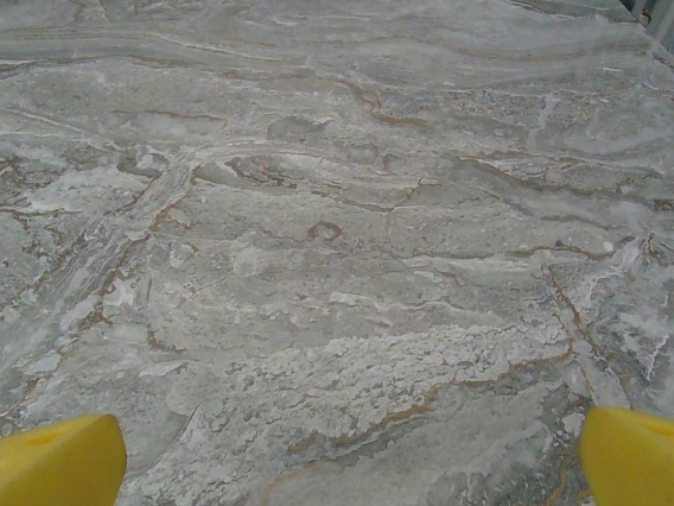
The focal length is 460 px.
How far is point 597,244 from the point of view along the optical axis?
0.200 m

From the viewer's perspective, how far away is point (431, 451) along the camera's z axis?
146mm

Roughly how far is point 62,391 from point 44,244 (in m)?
0.075

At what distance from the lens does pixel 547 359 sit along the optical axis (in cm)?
16.6

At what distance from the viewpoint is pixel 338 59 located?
0.988 ft

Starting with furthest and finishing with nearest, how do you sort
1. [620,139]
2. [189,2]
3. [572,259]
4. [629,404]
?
[189,2]
[620,139]
[572,259]
[629,404]

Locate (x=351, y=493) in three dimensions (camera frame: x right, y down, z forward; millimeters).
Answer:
(5, 73, 139)

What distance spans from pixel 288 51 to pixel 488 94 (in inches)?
5.22

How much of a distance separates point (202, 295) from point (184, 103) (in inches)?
5.44

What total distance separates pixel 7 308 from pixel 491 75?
283mm

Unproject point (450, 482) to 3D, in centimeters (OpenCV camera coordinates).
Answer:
(3.5, 7.1, 14.0)

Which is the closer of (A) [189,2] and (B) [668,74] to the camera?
(B) [668,74]

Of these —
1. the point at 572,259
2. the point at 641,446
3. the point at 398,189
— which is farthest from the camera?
the point at 398,189

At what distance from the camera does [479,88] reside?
0.916 feet

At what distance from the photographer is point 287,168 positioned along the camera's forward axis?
0.768 feet

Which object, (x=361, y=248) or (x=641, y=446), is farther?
(x=361, y=248)

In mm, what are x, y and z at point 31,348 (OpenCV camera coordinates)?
(-113, 35, 172)

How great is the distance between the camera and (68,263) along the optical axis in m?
0.198

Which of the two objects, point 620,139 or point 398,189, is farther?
point 620,139

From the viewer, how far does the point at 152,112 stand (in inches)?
10.48

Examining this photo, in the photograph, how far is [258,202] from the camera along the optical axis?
0.219 meters

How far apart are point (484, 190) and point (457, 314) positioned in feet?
0.241

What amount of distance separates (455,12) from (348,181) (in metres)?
0.205
